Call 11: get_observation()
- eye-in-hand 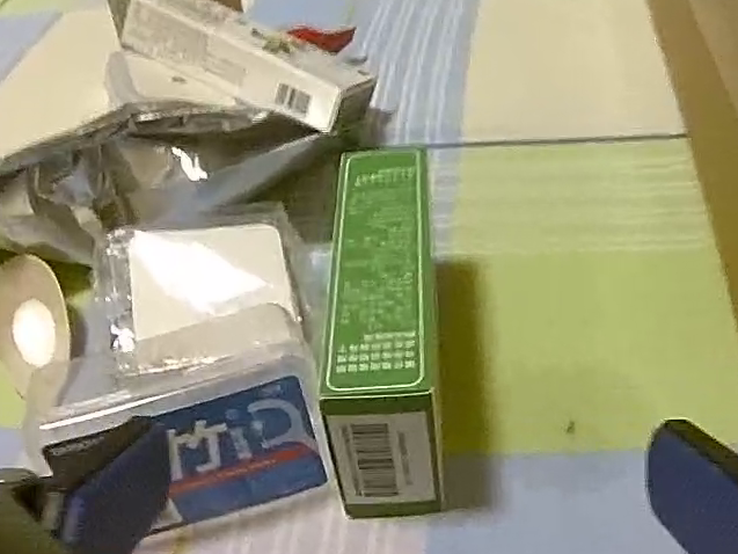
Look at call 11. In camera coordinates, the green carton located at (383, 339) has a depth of 24cm.
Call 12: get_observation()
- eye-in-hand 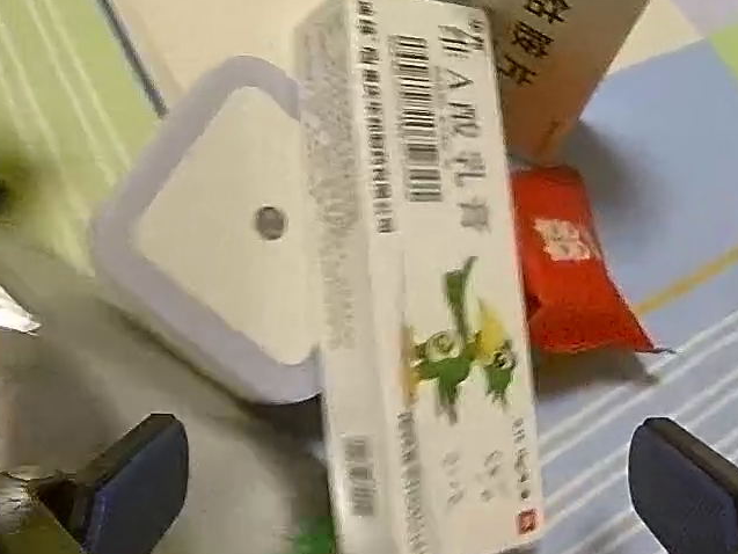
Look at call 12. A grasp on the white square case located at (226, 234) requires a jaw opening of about 5cm.
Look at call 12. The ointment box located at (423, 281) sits 18cm from the camera.
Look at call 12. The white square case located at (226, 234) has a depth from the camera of 18cm.
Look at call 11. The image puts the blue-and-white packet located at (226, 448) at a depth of 24cm.
